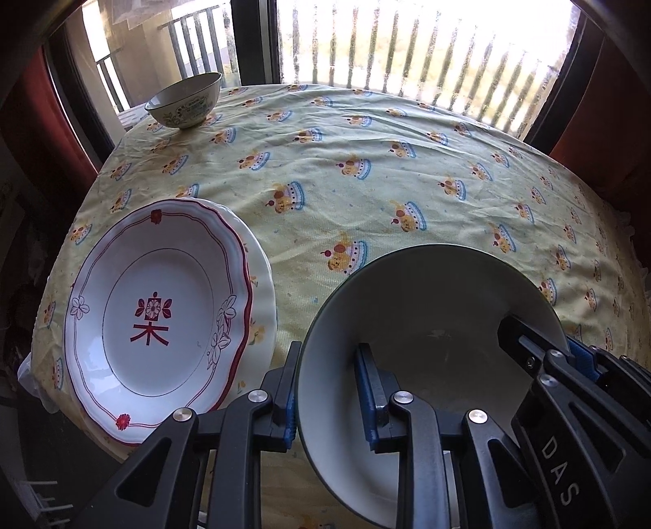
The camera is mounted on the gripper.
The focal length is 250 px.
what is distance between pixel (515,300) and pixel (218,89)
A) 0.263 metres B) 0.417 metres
B
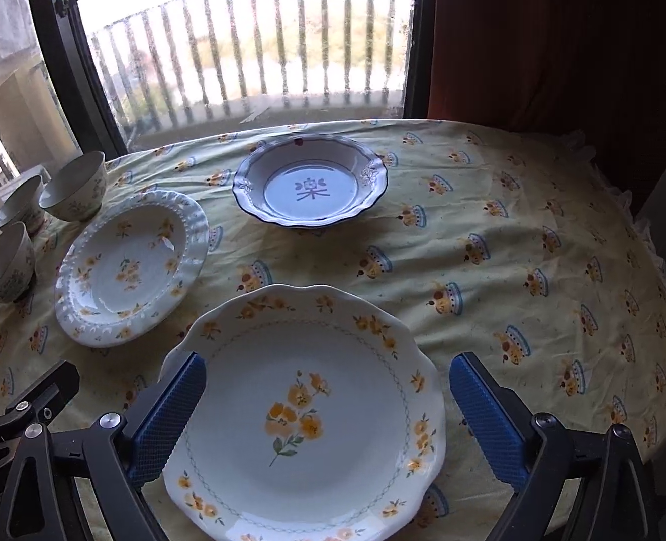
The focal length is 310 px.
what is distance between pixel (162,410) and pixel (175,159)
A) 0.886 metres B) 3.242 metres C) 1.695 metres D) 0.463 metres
D
